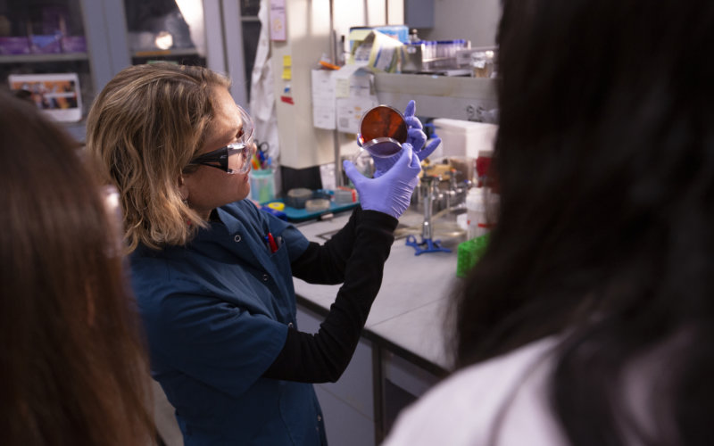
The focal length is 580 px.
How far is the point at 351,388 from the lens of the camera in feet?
6.08

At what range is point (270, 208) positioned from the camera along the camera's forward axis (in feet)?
8.76

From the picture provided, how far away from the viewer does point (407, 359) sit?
1549 millimetres

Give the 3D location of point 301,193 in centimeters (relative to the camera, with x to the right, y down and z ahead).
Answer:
(-26, -14, 273)

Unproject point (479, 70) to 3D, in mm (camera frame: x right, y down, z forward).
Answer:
(428, -533, 2020)

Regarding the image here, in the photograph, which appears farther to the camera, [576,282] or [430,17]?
[430,17]

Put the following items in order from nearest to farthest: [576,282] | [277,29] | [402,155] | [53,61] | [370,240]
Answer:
[576,282]
[370,240]
[402,155]
[277,29]
[53,61]

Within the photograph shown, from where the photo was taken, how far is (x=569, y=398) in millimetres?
406

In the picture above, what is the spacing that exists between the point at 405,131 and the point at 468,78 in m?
0.48

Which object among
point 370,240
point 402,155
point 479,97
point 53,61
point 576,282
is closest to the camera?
point 576,282

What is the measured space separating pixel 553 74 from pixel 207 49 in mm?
3154

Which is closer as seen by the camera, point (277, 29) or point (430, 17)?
point (277, 29)

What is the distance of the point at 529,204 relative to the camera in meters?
0.50

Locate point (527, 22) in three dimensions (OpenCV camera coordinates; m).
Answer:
(0.14, -0.17, 0.48)

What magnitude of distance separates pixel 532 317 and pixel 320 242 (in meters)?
1.86

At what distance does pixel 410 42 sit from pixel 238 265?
1563 mm

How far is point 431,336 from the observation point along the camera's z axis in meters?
1.58

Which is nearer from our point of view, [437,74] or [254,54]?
[437,74]

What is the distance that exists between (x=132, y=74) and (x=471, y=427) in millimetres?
1086

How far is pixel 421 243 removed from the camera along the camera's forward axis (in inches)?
90.8

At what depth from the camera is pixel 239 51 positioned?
133 inches

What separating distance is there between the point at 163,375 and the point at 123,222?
34cm

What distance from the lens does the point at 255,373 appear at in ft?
3.92
